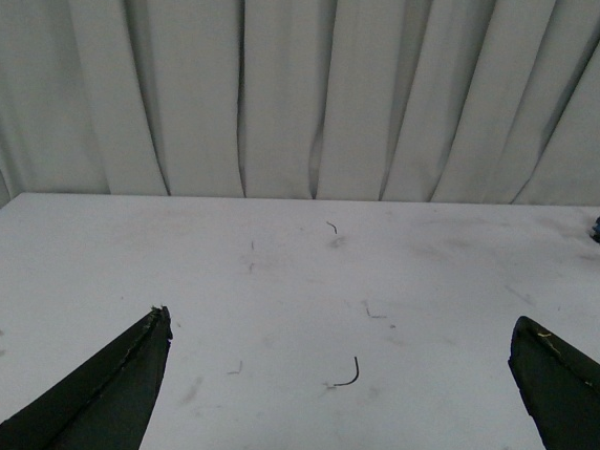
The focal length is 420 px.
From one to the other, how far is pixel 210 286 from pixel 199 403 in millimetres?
162

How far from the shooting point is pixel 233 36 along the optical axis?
1.739ft

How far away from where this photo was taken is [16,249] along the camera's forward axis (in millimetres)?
550

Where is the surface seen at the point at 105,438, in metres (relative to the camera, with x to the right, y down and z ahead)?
(-0.034, 0.038, 0.073)

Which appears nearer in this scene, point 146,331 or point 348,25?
point 146,331

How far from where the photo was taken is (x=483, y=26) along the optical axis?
21.30 inches

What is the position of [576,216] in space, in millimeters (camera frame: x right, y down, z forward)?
(457, -14, 687)

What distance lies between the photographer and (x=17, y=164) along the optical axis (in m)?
0.64

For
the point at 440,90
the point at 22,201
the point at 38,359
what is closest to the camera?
the point at 38,359

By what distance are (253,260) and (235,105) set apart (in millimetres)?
220

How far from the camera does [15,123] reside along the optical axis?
597mm

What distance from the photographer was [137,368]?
0.08 m

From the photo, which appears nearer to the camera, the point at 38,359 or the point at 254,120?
the point at 38,359

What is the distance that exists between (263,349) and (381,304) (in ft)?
0.49

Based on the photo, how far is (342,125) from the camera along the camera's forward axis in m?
0.61

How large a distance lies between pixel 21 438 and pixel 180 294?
441 mm

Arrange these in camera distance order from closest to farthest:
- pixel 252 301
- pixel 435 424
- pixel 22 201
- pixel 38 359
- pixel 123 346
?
pixel 123 346 < pixel 435 424 < pixel 38 359 < pixel 252 301 < pixel 22 201

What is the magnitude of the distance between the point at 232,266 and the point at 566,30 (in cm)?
52.3

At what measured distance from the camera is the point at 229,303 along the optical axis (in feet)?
1.56

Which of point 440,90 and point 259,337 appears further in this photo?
point 440,90

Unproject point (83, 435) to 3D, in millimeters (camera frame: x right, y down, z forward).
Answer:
(-35, 34, 67)

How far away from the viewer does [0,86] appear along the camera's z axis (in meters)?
0.56

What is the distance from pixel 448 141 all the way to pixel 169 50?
41.7 cm
